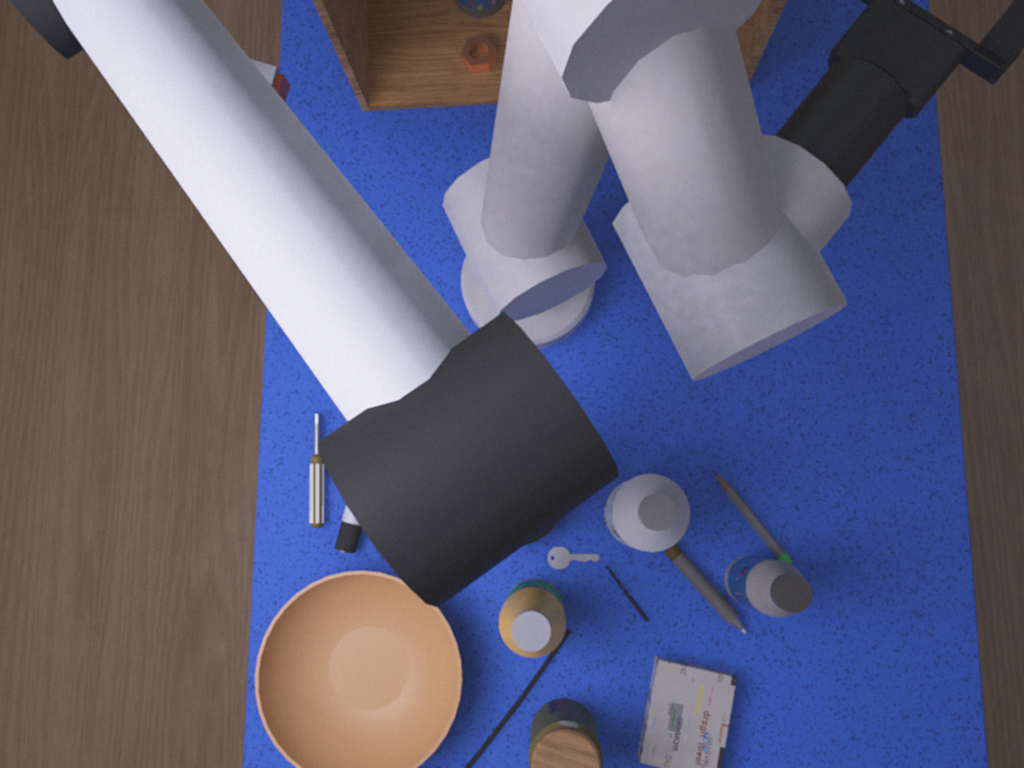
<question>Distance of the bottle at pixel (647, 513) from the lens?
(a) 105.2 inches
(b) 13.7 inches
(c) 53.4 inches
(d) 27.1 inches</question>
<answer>(d) 27.1 inches</answer>
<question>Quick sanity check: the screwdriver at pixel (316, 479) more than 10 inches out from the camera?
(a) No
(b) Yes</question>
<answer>(b) Yes</answer>
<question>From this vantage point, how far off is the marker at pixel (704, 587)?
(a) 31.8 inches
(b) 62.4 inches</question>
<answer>(a) 31.8 inches</answer>
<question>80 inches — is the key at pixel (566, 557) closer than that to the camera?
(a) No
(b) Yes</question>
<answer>(b) Yes</answer>
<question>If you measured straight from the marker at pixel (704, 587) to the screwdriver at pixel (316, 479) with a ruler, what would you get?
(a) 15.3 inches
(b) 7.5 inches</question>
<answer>(a) 15.3 inches</answer>
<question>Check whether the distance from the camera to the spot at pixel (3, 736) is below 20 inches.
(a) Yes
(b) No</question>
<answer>(b) No</answer>
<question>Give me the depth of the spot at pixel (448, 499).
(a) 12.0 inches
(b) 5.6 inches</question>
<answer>(a) 12.0 inches</answer>
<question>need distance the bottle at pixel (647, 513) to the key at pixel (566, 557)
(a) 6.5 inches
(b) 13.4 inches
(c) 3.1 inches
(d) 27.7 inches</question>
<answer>(a) 6.5 inches</answer>
